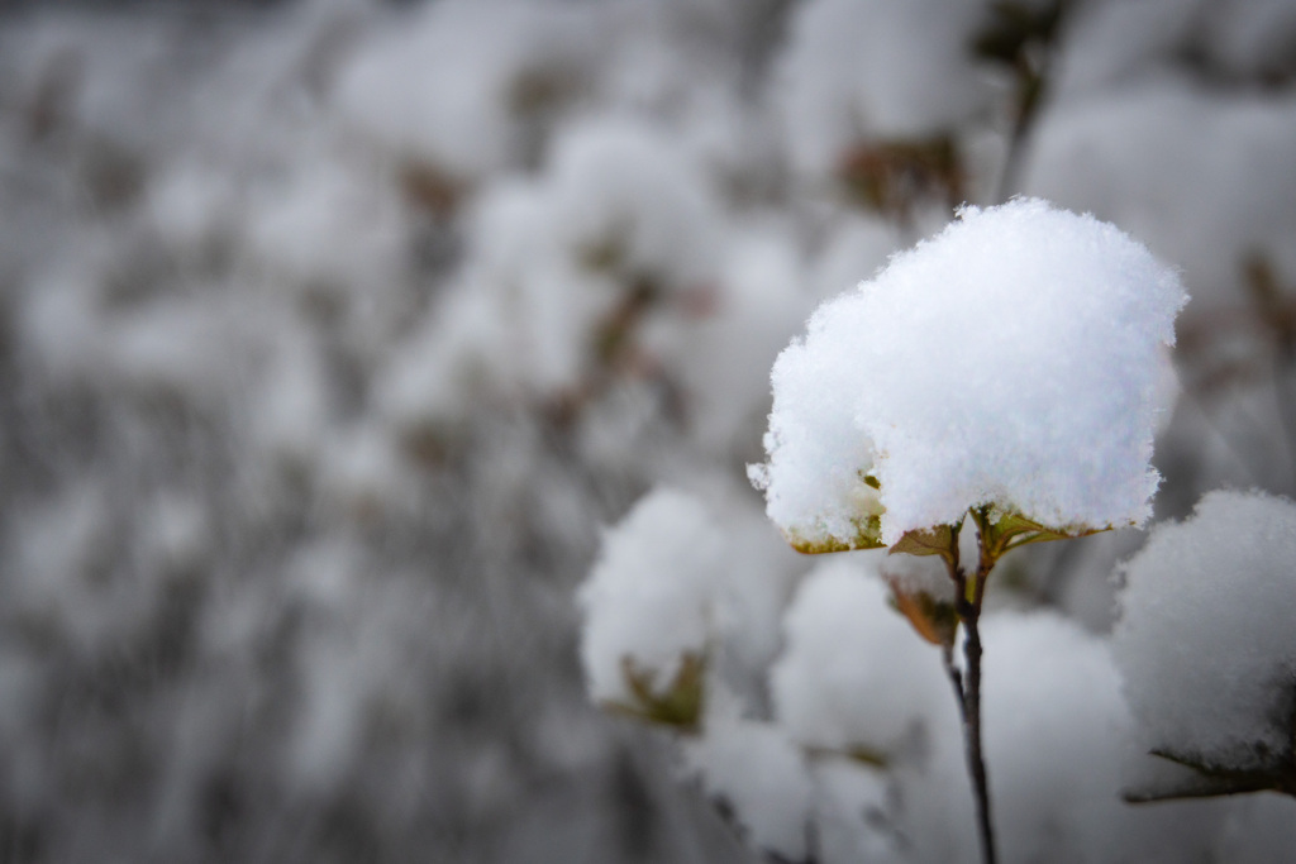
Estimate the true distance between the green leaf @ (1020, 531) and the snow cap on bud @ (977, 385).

0.021 m

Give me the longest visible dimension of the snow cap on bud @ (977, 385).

0.060 m

